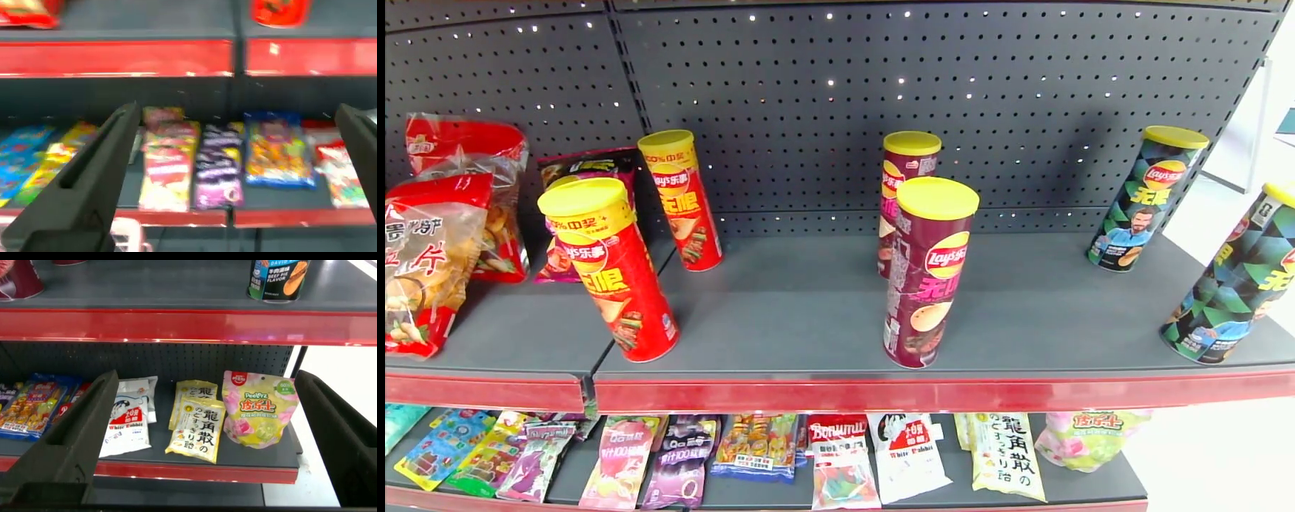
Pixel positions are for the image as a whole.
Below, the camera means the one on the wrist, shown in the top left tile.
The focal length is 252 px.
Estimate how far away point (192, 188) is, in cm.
59.6
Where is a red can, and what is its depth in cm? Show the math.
Position in the image: (283, 1)
Opposite edges: (254, 3), (309, 3)
Size in pixels = 309 - 254 = 55 px
Physical size ≈ 6.3 cm
Distance from the camera = focal length × physical size / size in pixels = 252 × 6.3 / 55 = 28.9 cm
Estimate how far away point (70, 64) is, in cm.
28.7
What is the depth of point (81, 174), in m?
0.080
